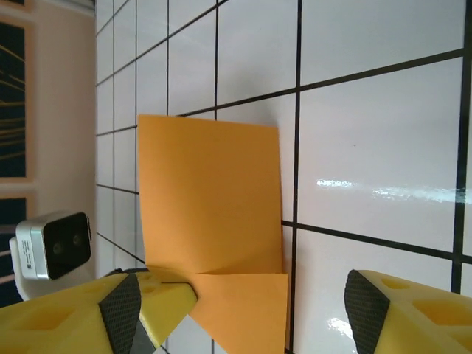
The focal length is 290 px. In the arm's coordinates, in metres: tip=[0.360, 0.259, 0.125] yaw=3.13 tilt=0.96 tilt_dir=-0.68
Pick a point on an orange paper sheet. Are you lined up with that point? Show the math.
Orange paper sheet: at (210, 173)
Spot straight below the gripper: (389, 245)
Error right in the picture ~ -0.098 m
Error up in the picture ~ 0.047 m
Picture right, in the arm's axes = (cos(yaw), sin(yaw)) = (cos(3.13), sin(3.13)) = (-1.000, 0.012)
Picture up, in the arm's axes = (-sin(yaw), cos(yaw)) = (-0.012, -1.000)
Move = error right * picture right + error up * picture up = -0.098 * (-1.000, 0.012) + 0.047 * (-0.012, -1.000) = (0.097, -0.048) m
Goal = tip + move = (0.360, 0.259) + (0.097, -0.048) = (0.457, 0.211) m
Length of the move = sqrt(0.097**2 + (-0.048)**2) = 0.108 m
Lined up (within 0.02 m)? 0.108 >= 0.02, so no
